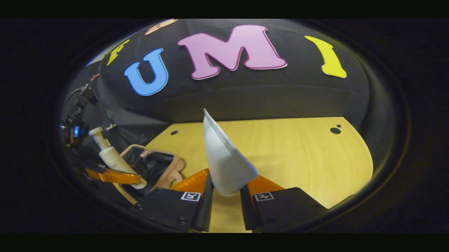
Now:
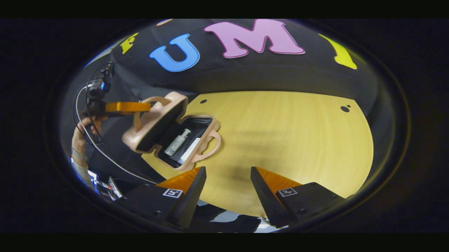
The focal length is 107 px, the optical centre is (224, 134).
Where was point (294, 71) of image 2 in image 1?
[276, 90]
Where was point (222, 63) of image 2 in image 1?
[190, 86]
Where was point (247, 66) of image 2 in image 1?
[218, 89]
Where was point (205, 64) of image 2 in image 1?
[173, 87]
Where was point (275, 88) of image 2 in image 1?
[252, 114]
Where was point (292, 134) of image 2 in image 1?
[278, 172]
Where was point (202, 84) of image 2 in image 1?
[170, 112]
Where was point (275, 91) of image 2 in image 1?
[252, 118]
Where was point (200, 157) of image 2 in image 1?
hidden
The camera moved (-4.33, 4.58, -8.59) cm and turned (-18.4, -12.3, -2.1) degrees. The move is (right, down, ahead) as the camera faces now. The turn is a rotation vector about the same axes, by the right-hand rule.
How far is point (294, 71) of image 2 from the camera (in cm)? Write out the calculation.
Match in image 1: (276, 90)
Lens distortion: too large to triangulate
Depth by eye ≈ 31.0 cm
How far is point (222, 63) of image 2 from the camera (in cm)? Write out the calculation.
Match in image 1: (190, 86)
Lens distortion: too large to triangulate
Depth by eye ≈ 41.6 cm
